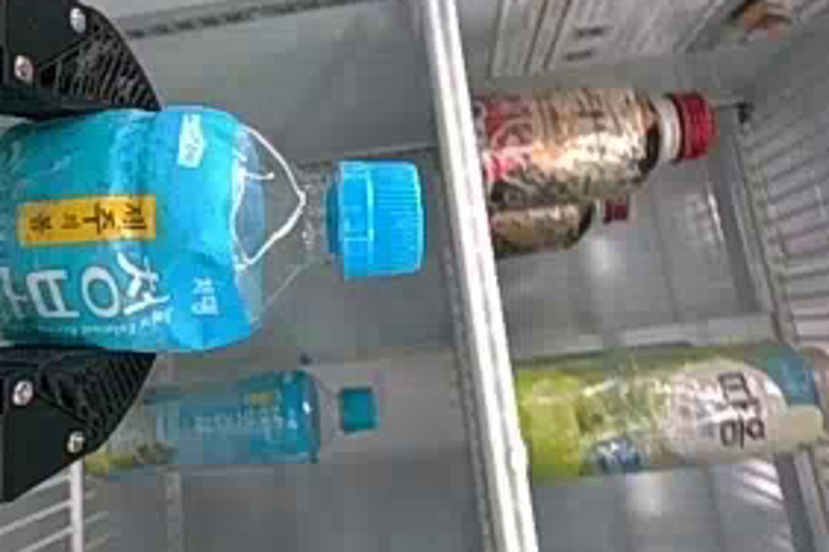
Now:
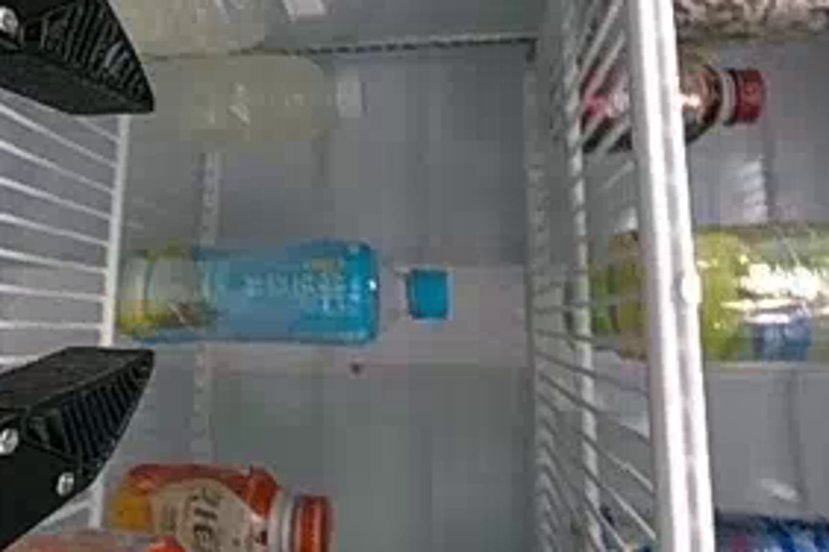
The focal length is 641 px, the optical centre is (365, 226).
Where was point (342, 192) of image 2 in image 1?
[284, 299]
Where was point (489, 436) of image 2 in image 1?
[439, 511]
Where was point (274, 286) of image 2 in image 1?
[221, 422]
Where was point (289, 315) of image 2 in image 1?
[236, 447]
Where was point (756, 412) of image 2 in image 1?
hidden
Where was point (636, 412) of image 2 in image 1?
hidden
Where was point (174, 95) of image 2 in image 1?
hidden
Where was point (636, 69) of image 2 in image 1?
[463, 280]
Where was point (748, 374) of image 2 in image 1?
hidden
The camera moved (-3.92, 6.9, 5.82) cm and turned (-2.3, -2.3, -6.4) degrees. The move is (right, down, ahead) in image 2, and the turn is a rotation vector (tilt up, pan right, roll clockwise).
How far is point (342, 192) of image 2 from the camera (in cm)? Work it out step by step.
Match in image 1: (284, 299)
Lens distortion: small
With the camera's turn undone = (284, 299) rotated by (2.3, 2.3, 6.4) degrees = (304, 265)
Shift in y = 265 - 192 = 73 px
Pixels from centre = 265 - 226 = 39 px
Depth = (focal length * move down - pixels from centre * move ahead) / shift = (641 * 6.9 - 39 * 5.82) / 73 = (4422.9 - 226.98) / 73 = 4195.92 / 73 = 57.5 cm
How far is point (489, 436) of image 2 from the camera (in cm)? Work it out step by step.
Match in image 1: (439, 511)
Lens distortion: small
With the camera's turn undone = (439, 511) rotated by (2.3, 2.3, 6.4) degrees = (433, 490)
Shift in x = 433 - 489 = -56 px
Pixels from centre = 433 - 365 = 68 px
Depth = (focal length * move right - pixels from centre * move ahead) / shift = (641 * (-3.92) - 68 * 5.82) / (-56) = (-2512.72 - 395.76) / (-56) = -2908.48 / (-56) = 51.9 cm
